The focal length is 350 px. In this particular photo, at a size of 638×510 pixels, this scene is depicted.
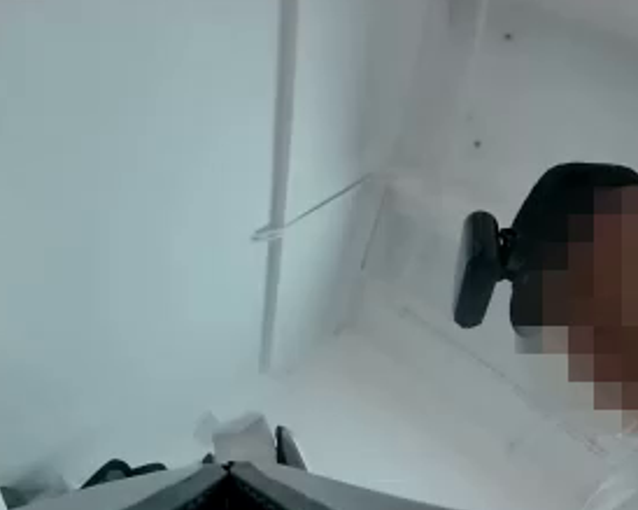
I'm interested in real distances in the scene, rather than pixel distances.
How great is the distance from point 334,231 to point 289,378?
1.24 m

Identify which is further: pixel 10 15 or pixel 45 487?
pixel 45 487

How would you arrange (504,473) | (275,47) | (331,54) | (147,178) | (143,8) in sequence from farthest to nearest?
(504,473)
(331,54)
(275,47)
(147,178)
(143,8)

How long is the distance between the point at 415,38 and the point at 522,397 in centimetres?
258.0

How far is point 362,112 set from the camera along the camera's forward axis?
1.83 meters

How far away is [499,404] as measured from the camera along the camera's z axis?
8.728ft

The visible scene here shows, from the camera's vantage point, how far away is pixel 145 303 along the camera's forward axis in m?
1.28

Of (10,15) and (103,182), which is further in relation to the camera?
(103,182)

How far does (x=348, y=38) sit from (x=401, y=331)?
2230 mm

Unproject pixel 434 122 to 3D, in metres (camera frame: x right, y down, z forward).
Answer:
(0.777, -0.871, 2.309)

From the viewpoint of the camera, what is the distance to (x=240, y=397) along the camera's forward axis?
2395 mm

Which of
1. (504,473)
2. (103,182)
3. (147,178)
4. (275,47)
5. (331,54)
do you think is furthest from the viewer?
(504,473)

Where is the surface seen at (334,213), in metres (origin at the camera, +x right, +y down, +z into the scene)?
(0.090, -0.242, 2.060)

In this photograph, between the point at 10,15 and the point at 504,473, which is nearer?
the point at 10,15

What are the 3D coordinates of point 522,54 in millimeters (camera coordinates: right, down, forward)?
(1258, -1187, 1930)

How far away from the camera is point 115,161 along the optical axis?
3.021 feet

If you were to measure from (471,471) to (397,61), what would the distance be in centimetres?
300.7

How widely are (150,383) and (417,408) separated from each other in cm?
223.3

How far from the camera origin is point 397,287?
9.202 ft

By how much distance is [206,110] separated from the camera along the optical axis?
111.1 cm

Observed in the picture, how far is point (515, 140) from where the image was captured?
2.14 metres

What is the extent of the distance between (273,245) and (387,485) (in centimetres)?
198.2

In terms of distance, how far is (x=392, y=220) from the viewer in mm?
2577
